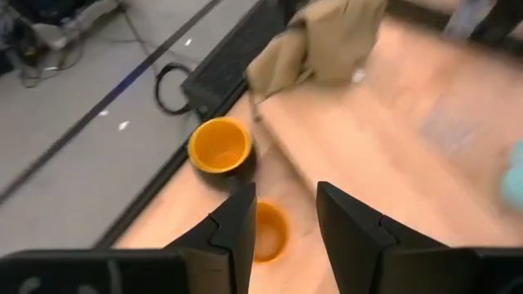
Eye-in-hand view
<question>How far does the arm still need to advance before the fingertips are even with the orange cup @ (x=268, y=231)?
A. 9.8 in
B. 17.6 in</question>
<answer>A</answer>
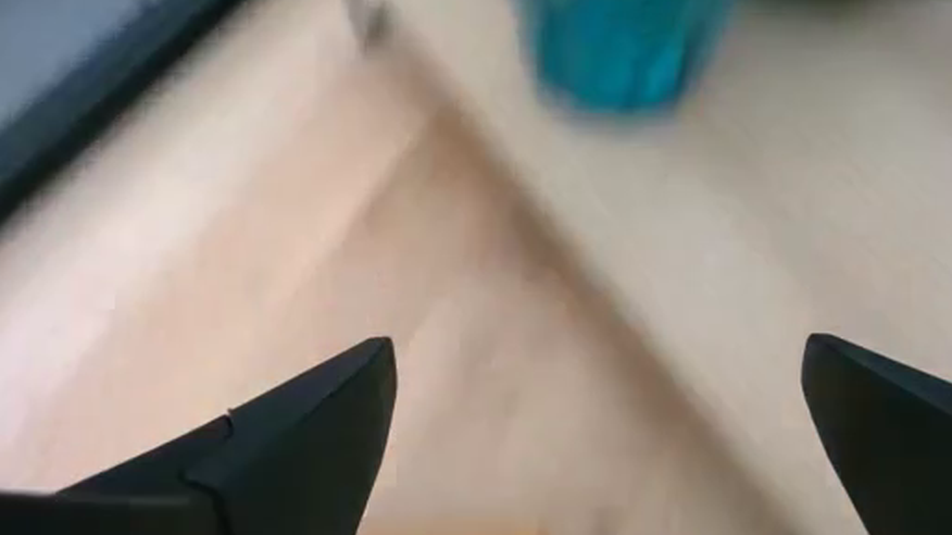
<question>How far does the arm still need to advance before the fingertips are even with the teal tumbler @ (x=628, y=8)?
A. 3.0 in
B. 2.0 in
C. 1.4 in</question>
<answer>A</answer>
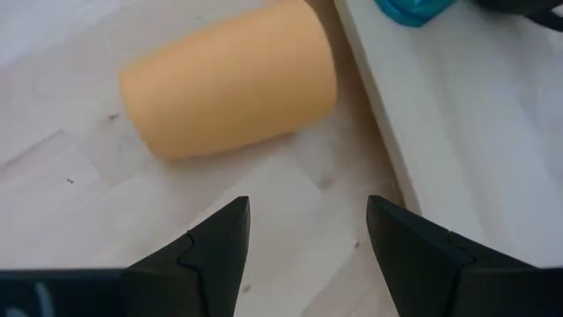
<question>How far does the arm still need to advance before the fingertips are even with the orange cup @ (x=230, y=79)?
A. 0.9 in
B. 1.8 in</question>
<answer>B</answer>
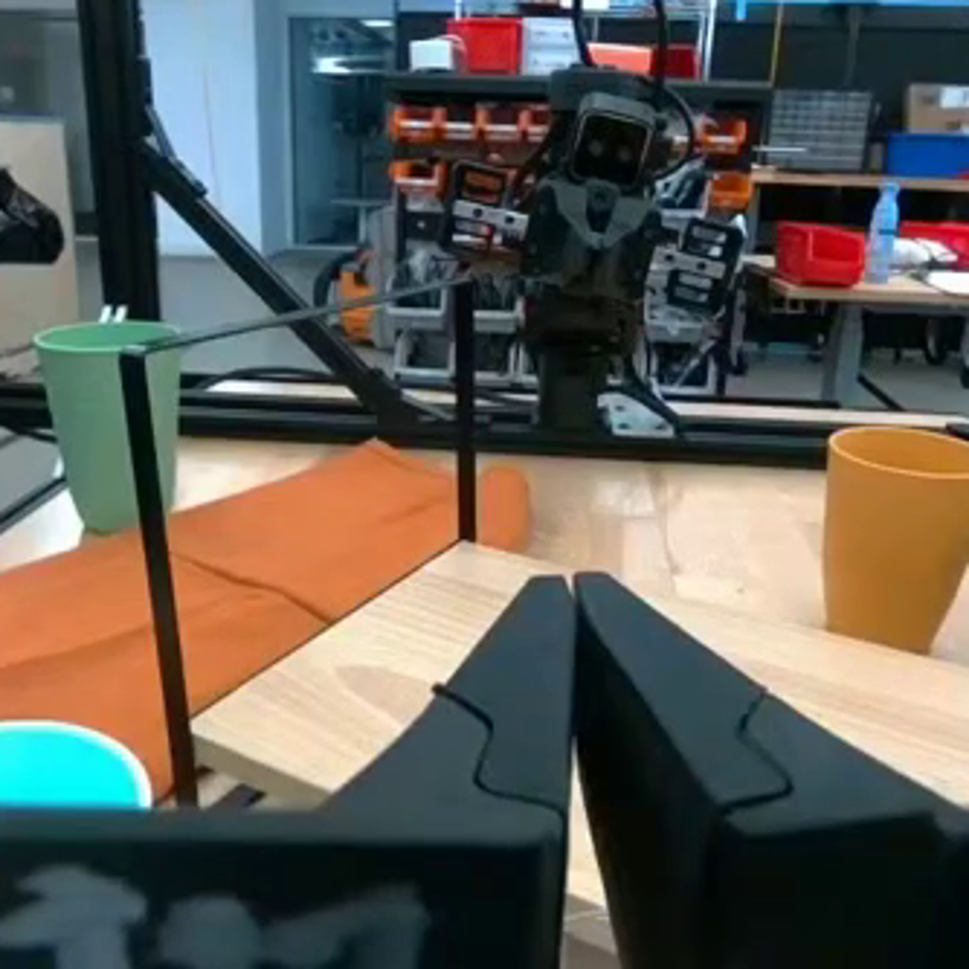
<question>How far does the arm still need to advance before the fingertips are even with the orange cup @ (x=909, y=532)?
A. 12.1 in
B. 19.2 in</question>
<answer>A</answer>
